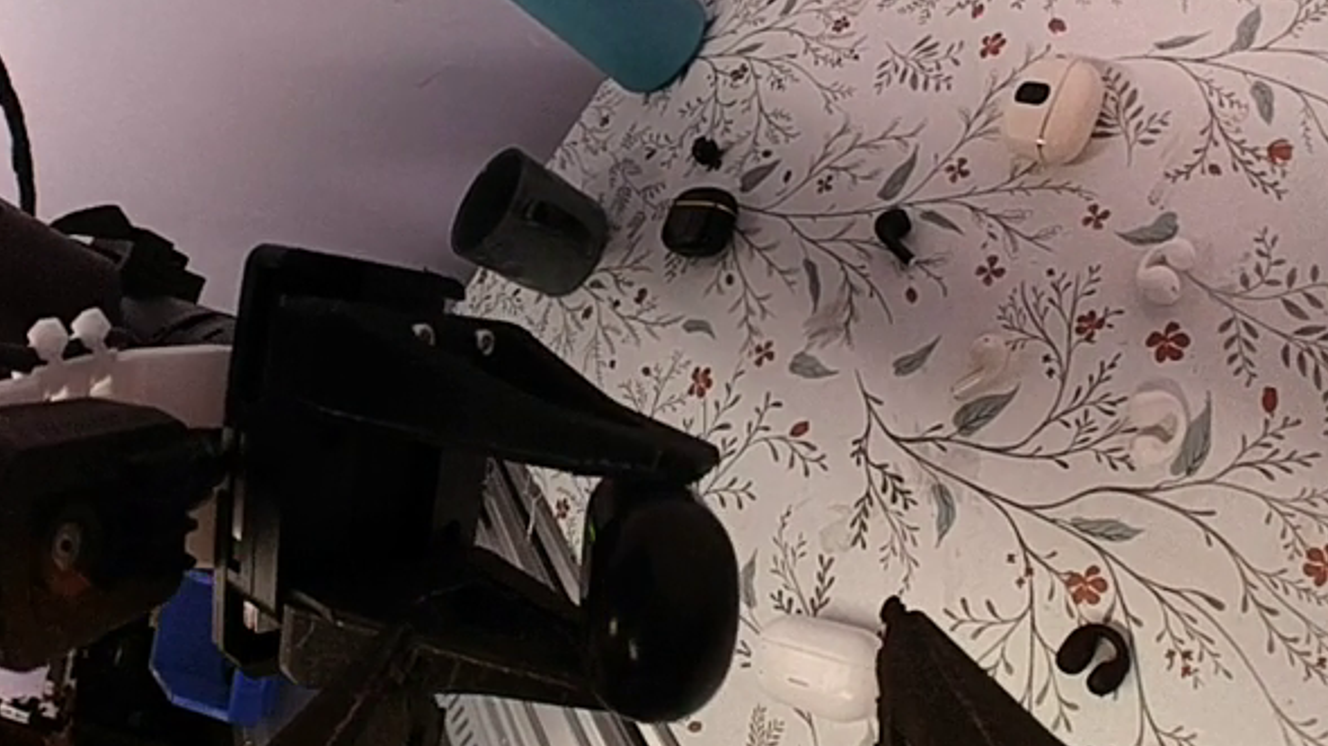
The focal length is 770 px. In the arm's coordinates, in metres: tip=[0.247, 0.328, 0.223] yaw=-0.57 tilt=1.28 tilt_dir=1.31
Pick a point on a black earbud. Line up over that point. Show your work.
Black earbud: at (1078, 652)
Going straight down, the gripper lands at: (1087, 690)
Gap right in the picture ≈ -0.001 m
Gap up in the picture ≈ 0.014 m
Picture right, in the arm's axes = (cos(yaw), sin(yaw)) = (cos(-0.57), sin(-0.57)) = (0.842, -0.540)
Picture up, in the arm's axes = (-sin(yaw), cos(yaw)) = (0.540, 0.842)
Move = gap right × picture right + gap up × picture up = -0.001 × (0.842, -0.540) + 0.014 × (0.540, 0.842) = (0.007, 0.012) m
Target = tip + move = (0.247, 0.328) + (0.007, 0.012) = (0.254, 0.340) m
Distance to move = √(0.007² + 0.012²) = 0.014 m
Lined up before the move (within 0.02 m)? 0.014 < 0.02, so yes
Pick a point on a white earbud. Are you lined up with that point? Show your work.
White earbud: at (1160, 282)
Going straight down, the gripper lands at: (1087, 690)
Gap right in the picture ≈ 0.072 m
Gap up in the picture ≈ 0.132 m
Picture right, in the arm's axes = (cos(yaw), sin(yaw)) = (cos(-0.57), sin(-0.57)) = (0.842, -0.540)
Picture up, in the arm's axes = (-sin(yaw), cos(yaw)) = (0.540, 0.842)
Move = gap right × picture right + gap up × picture up = 0.072 × (0.842, -0.540) + 0.132 × (0.540, 0.842) = (0.132, 0.072) m
Target = tip + move = (0.247, 0.328) + (0.132, 0.072) = (0.379, 0.400) m
Distance to move = √(0.132² + 0.072²) = 0.150 m
Lined up (within 0.02 m)? 0.150 ≥ 0.02, so no
